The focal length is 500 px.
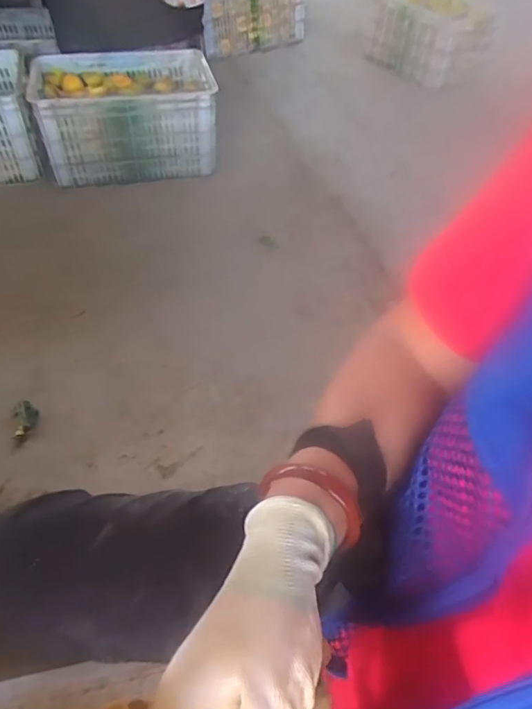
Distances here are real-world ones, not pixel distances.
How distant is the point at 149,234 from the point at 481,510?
51.17 inches

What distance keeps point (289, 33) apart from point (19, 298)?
179.2cm

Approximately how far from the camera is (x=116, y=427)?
39.46 inches

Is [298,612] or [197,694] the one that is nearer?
[197,694]

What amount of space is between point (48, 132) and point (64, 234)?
341 mm

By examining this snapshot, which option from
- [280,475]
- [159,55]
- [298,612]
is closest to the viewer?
[298,612]

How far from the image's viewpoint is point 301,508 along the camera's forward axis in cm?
27.7

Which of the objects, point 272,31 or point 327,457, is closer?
point 327,457

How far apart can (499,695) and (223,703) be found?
11.2 centimetres

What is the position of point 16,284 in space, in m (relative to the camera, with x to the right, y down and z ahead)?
(-0.651, -0.182, 1.320)

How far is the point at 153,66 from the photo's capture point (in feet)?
5.49

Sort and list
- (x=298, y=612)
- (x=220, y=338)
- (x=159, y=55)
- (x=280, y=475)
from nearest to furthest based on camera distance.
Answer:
(x=298, y=612)
(x=280, y=475)
(x=220, y=338)
(x=159, y=55)

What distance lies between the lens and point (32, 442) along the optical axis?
973 mm

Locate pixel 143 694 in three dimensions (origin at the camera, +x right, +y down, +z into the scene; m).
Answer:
(-0.146, 0.406, 0.601)

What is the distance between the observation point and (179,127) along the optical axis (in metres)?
1.56

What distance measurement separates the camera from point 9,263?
1.33 m

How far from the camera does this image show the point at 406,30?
2147 mm

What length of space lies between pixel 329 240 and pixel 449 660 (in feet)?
3.98

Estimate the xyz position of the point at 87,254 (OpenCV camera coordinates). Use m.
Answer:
(-0.478, -0.268, 1.351)

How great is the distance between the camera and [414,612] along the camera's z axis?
27.8cm

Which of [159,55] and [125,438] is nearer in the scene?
[125,438]

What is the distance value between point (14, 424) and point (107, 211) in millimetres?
636

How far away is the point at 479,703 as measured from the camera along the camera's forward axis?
0.650 ft
